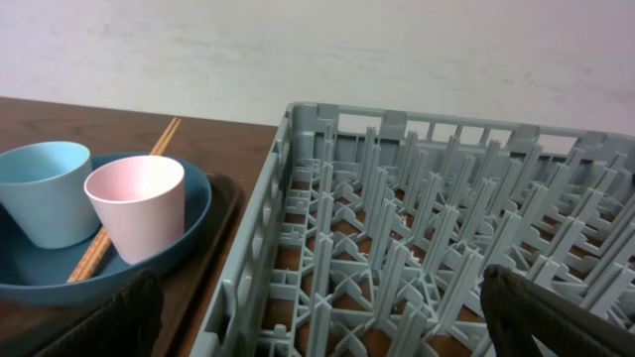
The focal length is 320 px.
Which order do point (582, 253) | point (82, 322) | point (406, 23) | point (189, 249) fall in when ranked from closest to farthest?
1. point (82, 322)
2. point (189, 249)
3. point (582, 253)
4. point (406, 23)

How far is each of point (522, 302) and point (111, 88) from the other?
0.703 meters

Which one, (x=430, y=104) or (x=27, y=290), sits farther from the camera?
(x=430, y=104)

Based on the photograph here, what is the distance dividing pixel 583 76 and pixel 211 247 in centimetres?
61.6

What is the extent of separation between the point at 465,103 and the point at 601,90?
213 mm

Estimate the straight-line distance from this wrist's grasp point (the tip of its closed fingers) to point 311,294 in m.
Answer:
0.202

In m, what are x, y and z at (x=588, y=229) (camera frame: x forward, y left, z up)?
(0.406, -0.350, -0.067)

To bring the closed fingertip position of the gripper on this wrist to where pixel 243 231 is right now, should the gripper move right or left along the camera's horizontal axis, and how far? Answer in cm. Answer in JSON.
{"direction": "left", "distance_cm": 4.6}

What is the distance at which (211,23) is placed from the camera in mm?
523

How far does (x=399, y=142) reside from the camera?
0.437 metres

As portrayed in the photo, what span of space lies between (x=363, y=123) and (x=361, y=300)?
0.298m

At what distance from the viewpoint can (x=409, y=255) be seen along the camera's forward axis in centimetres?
33.0

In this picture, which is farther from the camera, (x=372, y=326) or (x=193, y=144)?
(x=193, y=144)

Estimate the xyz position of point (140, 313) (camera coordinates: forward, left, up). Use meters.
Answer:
(0.084, 0.046, -0.036)

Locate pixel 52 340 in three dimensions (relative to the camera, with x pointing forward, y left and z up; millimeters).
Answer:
(62, 51, -32)

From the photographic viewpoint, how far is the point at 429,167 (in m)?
0.437

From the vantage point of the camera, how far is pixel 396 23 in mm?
499

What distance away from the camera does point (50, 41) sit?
56.2 cm

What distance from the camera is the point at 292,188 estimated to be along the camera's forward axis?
0.422m

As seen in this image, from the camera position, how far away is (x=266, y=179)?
268mm

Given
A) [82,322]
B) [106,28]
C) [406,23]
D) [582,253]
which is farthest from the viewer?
[106,28]

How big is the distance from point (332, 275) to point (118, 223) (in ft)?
0.609

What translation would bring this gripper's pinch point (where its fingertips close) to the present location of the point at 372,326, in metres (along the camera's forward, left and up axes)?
(0.165, -0.047, -0.087)

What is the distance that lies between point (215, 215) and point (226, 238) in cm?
4.2

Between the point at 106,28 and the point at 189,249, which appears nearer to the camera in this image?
the point at 189,249

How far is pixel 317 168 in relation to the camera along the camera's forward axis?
17.31 inches

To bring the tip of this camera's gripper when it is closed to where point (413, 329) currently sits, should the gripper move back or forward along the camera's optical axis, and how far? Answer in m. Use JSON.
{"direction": "forward", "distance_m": 0.136}
